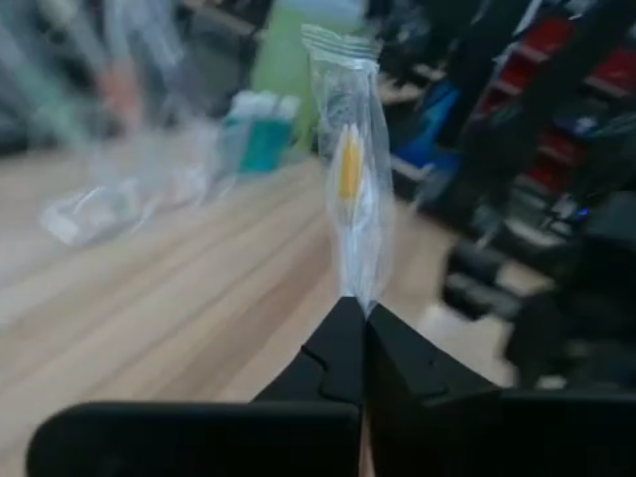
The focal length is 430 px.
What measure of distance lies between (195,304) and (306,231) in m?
0.17

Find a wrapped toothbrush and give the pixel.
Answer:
(349, 158)

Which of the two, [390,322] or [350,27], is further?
[350,27]

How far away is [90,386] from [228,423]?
22.8 centimetres

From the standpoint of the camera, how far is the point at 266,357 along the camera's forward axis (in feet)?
0.94

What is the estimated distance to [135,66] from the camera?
0.31 meters

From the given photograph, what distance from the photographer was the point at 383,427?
7.8cm

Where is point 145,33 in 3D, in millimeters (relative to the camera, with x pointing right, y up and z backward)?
(-126, 149, -310)

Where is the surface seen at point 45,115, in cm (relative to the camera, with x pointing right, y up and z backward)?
(-18.2, 8.2, -28.3)

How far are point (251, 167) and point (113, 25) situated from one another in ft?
0.76

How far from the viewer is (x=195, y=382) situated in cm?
25.0

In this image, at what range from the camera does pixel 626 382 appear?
20.7 cm

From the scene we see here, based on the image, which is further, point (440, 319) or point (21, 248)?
point (440, 319)

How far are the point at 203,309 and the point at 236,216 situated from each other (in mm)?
140

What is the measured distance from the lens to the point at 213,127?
0.40 meters

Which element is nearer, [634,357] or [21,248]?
[634,357]

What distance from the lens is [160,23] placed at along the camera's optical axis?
0.32 m

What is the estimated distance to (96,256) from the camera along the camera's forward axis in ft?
1.00
